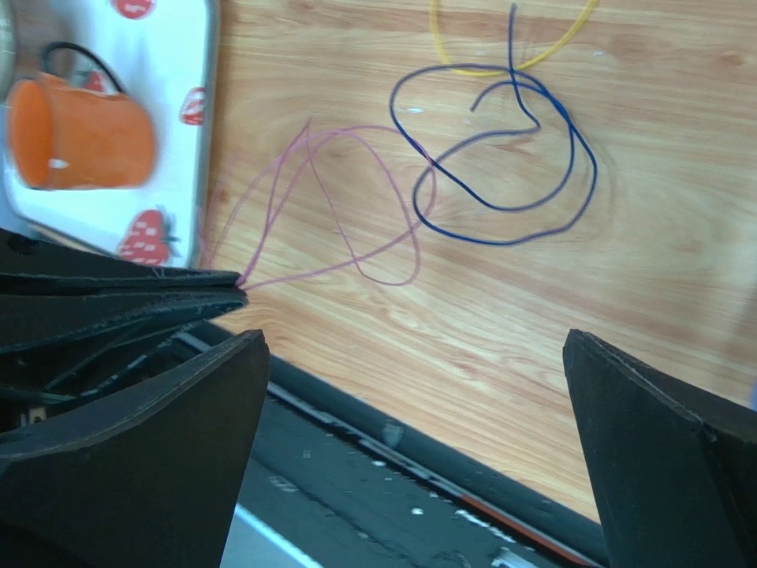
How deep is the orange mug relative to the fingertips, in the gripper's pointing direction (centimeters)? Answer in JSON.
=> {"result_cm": 26.8}
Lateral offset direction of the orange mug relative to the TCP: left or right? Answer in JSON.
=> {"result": "left"}
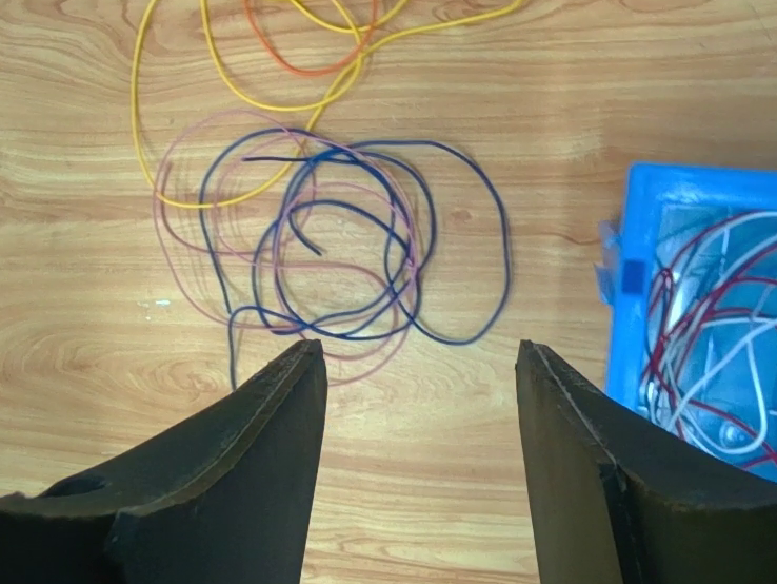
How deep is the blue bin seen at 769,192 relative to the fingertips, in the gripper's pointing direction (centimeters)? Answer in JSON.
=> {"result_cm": 6.9}
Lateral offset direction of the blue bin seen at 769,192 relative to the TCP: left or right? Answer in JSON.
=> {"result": "right"}
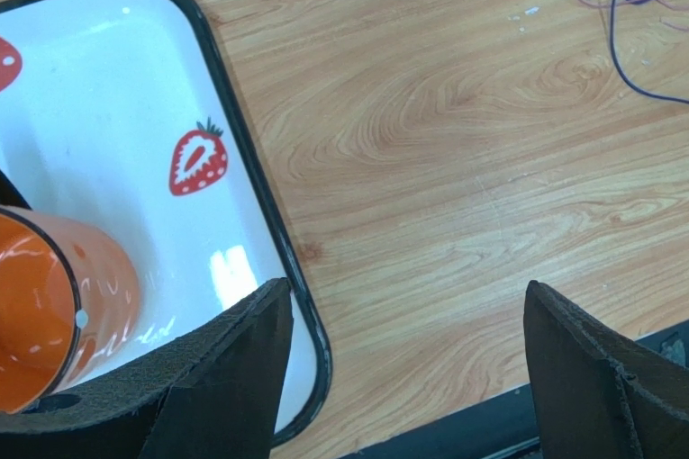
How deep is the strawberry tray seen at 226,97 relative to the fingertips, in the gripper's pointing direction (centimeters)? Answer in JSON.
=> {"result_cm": 17.2}
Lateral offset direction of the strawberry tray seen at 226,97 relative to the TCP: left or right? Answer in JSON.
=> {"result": "left"}
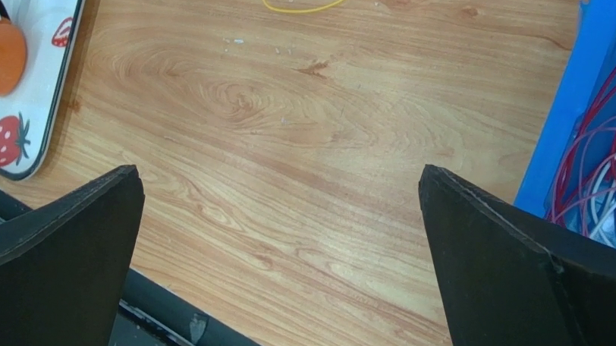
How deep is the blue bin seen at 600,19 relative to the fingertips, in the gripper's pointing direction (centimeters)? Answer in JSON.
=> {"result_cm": 5.9}
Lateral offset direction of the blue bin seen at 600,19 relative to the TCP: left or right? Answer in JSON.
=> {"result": "right"}
